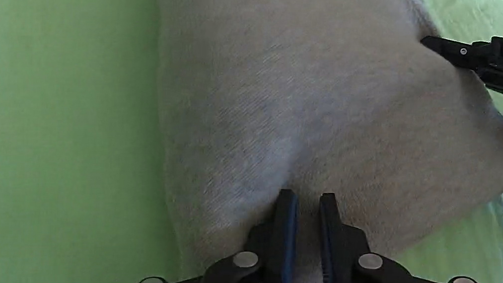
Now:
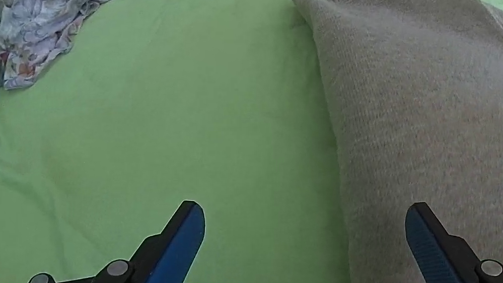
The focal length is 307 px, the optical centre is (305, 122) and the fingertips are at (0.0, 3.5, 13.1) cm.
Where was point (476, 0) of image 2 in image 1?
out of view
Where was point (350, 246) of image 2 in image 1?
[167, 156]
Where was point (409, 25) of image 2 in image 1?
out of view
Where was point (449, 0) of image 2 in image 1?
out of view
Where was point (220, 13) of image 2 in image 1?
out of view
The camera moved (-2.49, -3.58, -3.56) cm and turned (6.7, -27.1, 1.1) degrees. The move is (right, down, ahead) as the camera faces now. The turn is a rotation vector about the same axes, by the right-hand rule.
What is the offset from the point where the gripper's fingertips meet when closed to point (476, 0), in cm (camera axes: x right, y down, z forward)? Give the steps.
Same point in image 1: out of view, so can't triangulate
Depth: about 25.1 cm
Right of the camera: about 16.9 cm
Down from the camera: about -12.1 cm
From the fingertips = (right, down, depth) - fingertips = (16.9, -12.1, 25.1) - (0.0, 3.5, 13.1) = (16.9, -15.6, 12.0) cm
Is that point where the fingertips would close? no
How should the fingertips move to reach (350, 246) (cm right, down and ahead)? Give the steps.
Same point in image 1: (167, 156)
Lens distortion: too large to triangulate
Depth: about 14.2 cm
Right of the camera: about 2.2 cm
Down from the camera: about 6.1 cm
From the fingertips = (right, down, depth) - fingertips = (2.2, 6.1, 14.2) - (0.0, 3.5, 13.1) = (2.2, 2.6, 1.1) cm
Is that point where the fingertips would close? no
